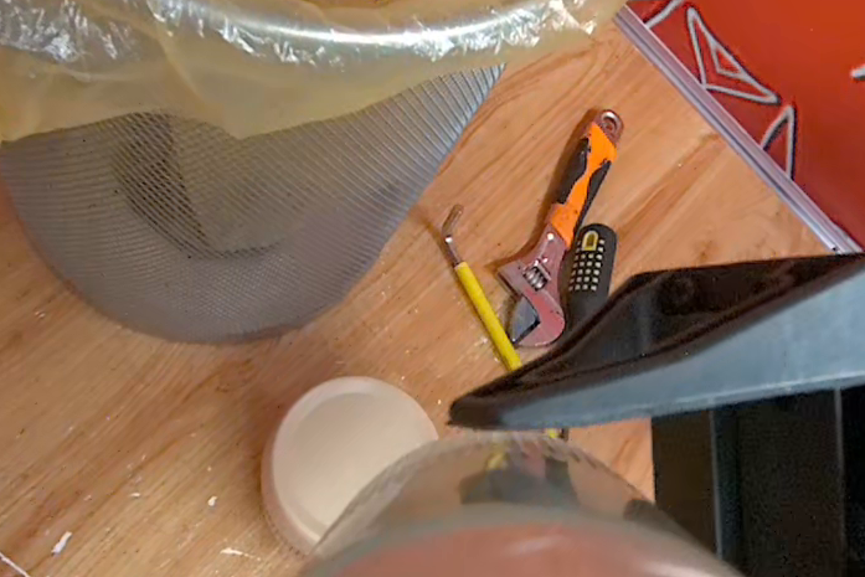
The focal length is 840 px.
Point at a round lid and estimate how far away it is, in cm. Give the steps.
Pixel: (358, 421)
Edge pixels: (266, 509), (400, 389)
Size in pixels = sqrt((400 - 266)**2 + (509 - 389)**2) = 180 px
Real size ~ 8.0 cm
Depth = focal length * real size / size in pixels = 840 * 8.0 / 180 = 37.3 cm
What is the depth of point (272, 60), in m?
0.22
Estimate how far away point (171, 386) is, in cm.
44.4
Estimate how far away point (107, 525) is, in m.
0.41
